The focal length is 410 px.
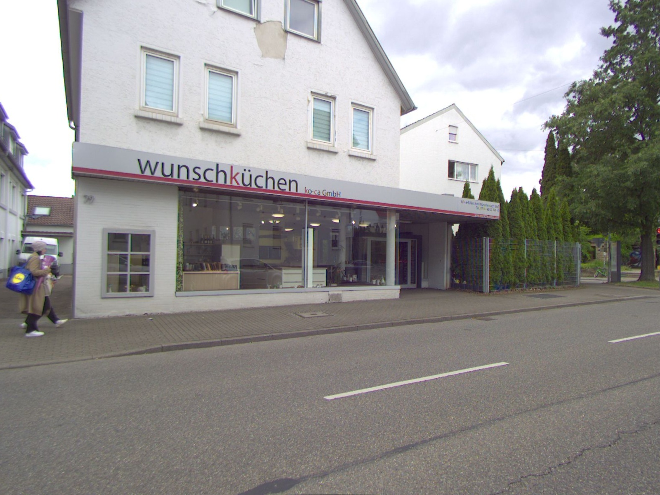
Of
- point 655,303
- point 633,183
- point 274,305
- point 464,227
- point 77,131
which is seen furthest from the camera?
point 633,183

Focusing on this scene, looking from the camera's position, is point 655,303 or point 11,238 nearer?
point 655,303

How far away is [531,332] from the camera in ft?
26.4

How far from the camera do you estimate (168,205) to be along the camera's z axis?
979 cm

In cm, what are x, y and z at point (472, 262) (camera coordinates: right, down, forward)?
(581, 58, 1648)

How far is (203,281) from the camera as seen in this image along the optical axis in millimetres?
10760

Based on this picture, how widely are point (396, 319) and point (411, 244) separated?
10.2m

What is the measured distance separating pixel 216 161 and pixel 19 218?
94.8 feet

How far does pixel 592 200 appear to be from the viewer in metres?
23.4

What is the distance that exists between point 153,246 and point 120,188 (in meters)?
1.44

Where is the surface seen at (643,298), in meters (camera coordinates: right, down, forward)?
(11.09, 1.73, 14.20)

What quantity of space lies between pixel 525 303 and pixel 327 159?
7401 mm

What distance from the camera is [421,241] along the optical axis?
61.7 ft

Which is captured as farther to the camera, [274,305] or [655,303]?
[655,303]

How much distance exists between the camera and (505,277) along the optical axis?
16.5 m

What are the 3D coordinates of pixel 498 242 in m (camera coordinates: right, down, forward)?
(6.82, -0.18, 16.36)

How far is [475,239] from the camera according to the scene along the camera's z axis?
16657 millimetres

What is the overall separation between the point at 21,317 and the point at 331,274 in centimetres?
947

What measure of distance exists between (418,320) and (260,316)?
375cm

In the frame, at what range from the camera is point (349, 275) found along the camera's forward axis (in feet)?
50.1

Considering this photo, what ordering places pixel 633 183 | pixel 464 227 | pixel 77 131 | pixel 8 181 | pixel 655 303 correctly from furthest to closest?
pixel 8 181
pixel 633 183
pixel 464 227
pixel 655 303
pixel 77 131

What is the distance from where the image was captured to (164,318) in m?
8.80

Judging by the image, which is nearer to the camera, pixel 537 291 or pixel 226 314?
pixel 226 314
